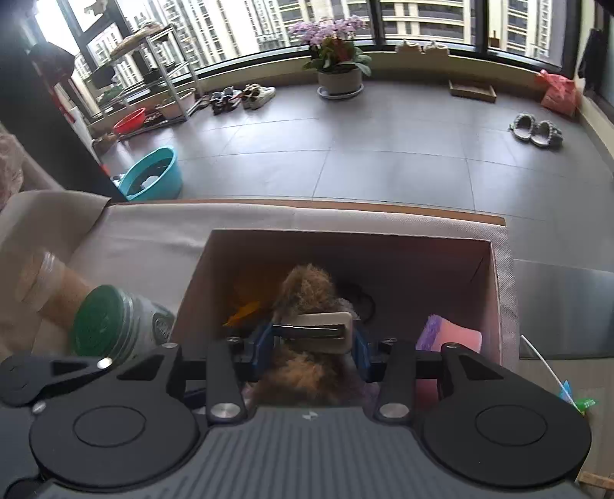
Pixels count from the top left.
Which has more distance from the camera: the point at (108, 108) or the furry brown toy at (307, 288)?
1. the furry brown toy at (307, 288)
2. the point at (108, 108)
2
Of the point at (257, 215) and the point at (152, 156), which has the smaller depth?
1. the point at (152, 156)
2. the point at (257, 215)
2
Measure the straight-line distance from the furry brown toy at (307, 288) to the point at (152, 156).
1. 160.0 cm
2. 336.6 cm
1
Which one's nearer, the point at (212, 213) or the point at (428, 292)?
1. the point at (212, 213)
2. the point at (428, 292)
2
Find the real distance, not the image one, between the point at (257, 215) and the point at (458, 48).
1. 309.8 cm
2. 500.9 cm
3. 810.1 cm
4. 191.6 cm
4
